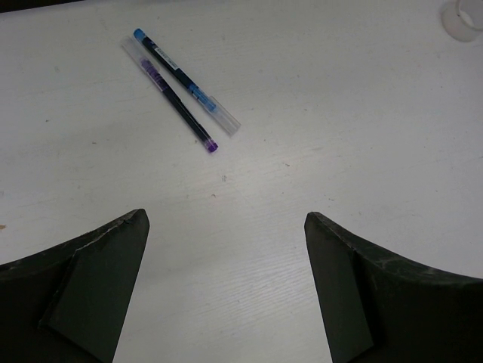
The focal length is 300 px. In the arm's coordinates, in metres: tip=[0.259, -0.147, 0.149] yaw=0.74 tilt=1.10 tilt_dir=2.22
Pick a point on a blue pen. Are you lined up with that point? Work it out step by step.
Blue pen: pixel (222, 116)
Where the gripper would land if it went straight down: (206, 231)
Offset right in the image ≈ 0.013 m
Offset up in the image ≈ 0.113 m
Image right, in the arm's axes = (cos(yaw), sin(yaw)) = (cos(0.74), sin(0.74)) = (0.738, 0.674)
Image up, in the arm's axes = (-sin(yaw), cos(yaw)) = (-0.674, 0.738)
Move = offset right · image right + offset up · image up = 0.013 · (0.738, 0.674) + 0.113 · (-0.674, 0.738) = (-0.067, 0.092) m
Target = tip + move = (0.259, -0.147) + (-0.067, 0.092) = (0.192, -0.055) m
Distance to move = √((-0.067)² + 0.092²) = 0.114 m
Lined up (within 0.02 m)? 0.114 ≥ 0.02, so no
